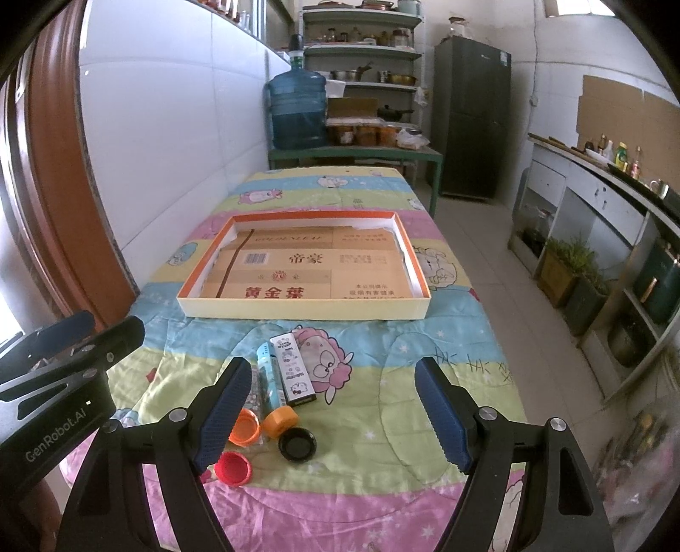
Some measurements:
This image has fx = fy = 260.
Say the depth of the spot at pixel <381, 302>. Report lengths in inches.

I'd estimate 10.8 inches.

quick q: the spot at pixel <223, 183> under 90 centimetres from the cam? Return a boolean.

True

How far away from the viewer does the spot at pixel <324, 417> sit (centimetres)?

20.9 centimetres.

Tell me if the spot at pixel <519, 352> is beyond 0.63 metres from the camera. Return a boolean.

True

